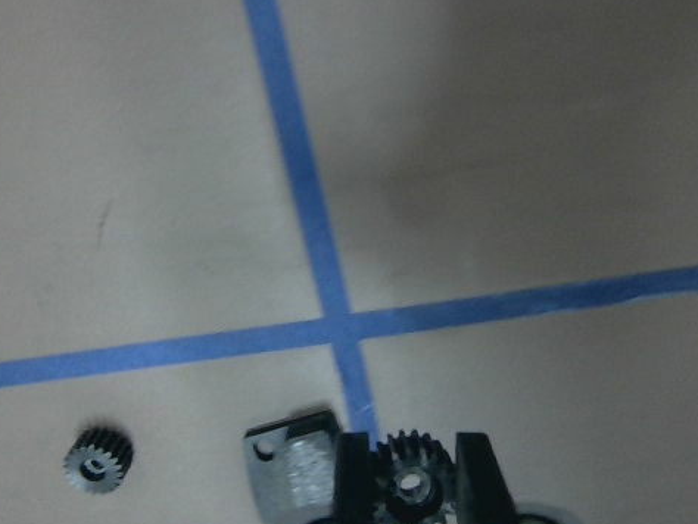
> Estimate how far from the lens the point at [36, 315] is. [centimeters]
22.6 cm
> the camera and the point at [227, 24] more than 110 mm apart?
Yes
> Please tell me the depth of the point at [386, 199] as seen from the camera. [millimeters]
206 mm
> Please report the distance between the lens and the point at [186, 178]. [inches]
8.2 in
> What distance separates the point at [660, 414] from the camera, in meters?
0.226 m
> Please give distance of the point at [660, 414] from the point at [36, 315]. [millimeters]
208 mm
